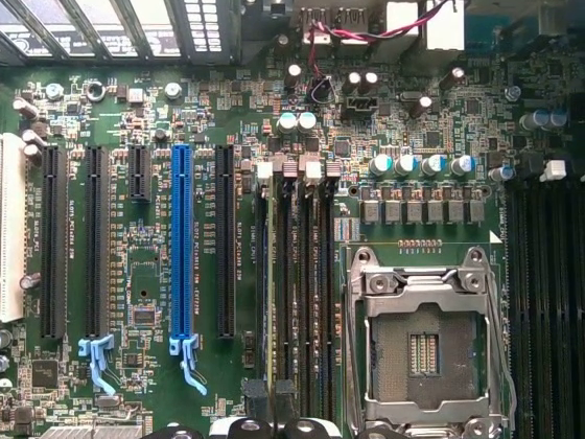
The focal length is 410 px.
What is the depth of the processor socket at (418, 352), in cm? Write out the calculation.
Physical span ~ 7.7 cm
Edge pixels: (345, 352), (499, 353)
Apparent span = sqrt((499 - 345)**2 + (353 - 352)**2) = 154 px
Depth = focal length * physical span / apparent span = 410 * 7.7 / 154 = 20.5 cm
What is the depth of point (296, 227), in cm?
20.3
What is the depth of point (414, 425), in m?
0.20
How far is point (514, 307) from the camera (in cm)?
20.4
